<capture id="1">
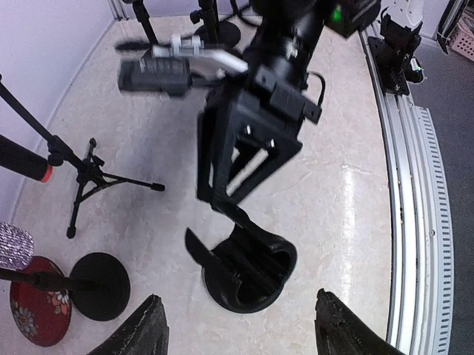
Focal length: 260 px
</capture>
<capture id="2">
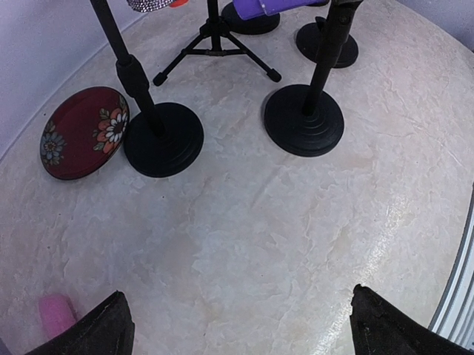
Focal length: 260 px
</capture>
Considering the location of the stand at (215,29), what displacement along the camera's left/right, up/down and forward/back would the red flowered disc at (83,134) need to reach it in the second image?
Right 0.199 metres, up 0.149 metres and back 0.008 metres.

